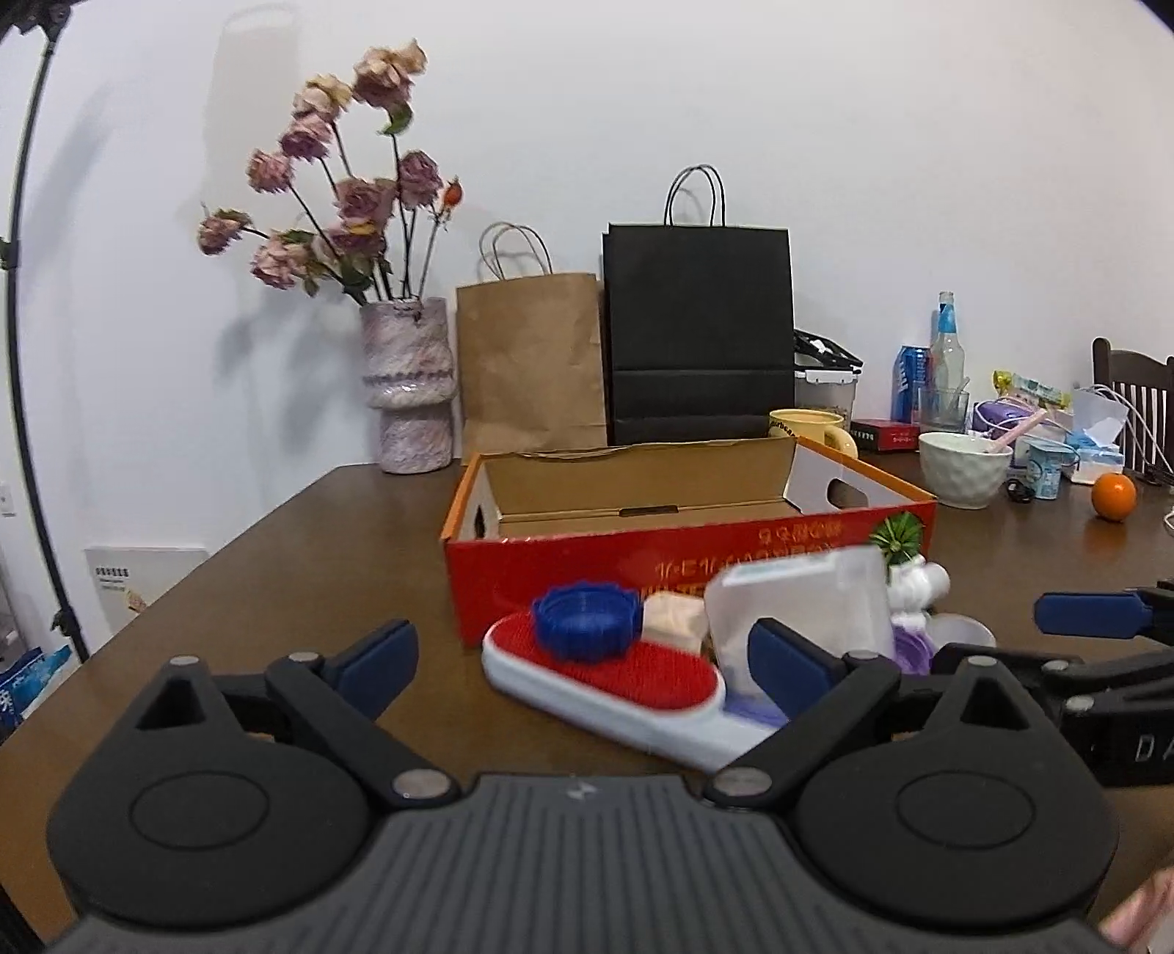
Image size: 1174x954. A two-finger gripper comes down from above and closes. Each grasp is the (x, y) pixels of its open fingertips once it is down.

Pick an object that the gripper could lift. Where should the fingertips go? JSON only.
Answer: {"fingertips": [[513, 629], [663, 627]]}

